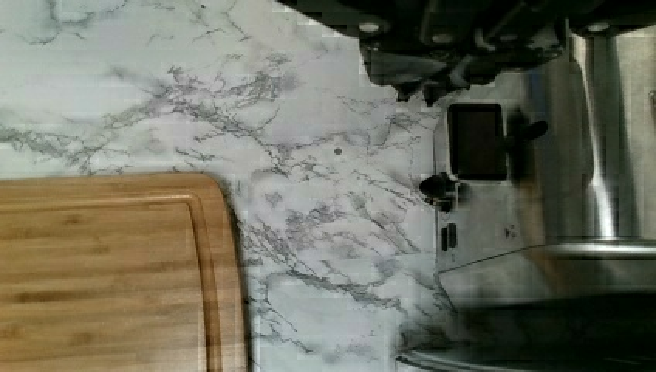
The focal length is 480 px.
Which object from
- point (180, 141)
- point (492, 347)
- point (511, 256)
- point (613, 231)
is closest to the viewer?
point (613, 231)

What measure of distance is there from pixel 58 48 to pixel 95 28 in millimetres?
34

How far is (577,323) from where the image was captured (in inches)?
14.31

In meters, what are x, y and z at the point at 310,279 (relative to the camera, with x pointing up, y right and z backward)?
(-0.074, -0.019, -0.358)

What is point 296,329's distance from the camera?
1.142 ft

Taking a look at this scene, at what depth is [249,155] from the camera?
381mm

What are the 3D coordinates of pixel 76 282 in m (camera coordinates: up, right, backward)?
(-0.070, -0.178, -0.330)

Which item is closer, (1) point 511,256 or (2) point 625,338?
(1) point 511,256

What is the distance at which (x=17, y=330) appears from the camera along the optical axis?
31.9cm

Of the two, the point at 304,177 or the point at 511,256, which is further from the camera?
the point at 304,177

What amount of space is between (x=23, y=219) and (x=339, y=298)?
0.233m

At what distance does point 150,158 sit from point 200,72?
0.083 metres

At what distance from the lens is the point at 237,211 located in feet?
1.210

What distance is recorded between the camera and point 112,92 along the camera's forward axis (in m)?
0.390

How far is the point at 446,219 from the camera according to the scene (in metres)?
0.328

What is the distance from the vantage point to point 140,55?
0.401 metres

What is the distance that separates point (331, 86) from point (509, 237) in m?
0.220

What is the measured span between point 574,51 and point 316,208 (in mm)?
216

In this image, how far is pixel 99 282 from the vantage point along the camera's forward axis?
331mm

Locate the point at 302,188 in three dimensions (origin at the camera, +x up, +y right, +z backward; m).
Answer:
(-0.006, -0.026, -0.377)

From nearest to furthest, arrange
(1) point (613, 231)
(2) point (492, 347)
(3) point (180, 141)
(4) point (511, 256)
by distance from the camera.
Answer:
1. (1) point (613, 231)
2. (4) point (511, 256)
3. (2) point (492, 347)
4. (3) point (180, 141)

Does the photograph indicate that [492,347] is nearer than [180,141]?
Yes

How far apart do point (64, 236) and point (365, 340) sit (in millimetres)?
228
